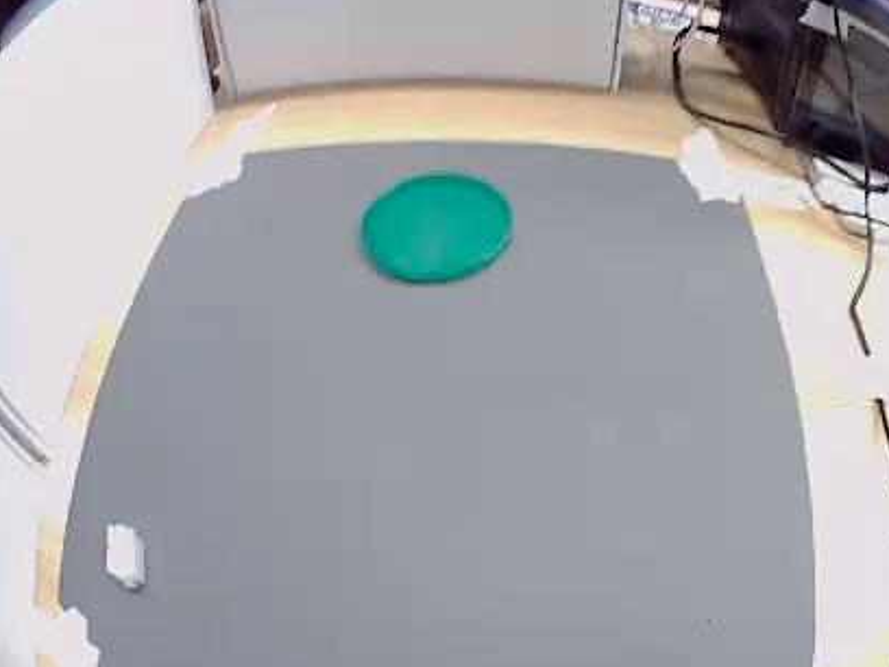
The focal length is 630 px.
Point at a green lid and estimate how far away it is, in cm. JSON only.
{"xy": [434, 227], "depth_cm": 34.1}
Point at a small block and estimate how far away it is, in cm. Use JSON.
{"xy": [127, 554], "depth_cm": 22.7}
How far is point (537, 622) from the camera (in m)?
0.237
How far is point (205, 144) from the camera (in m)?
0.415
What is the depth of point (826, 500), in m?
0.257
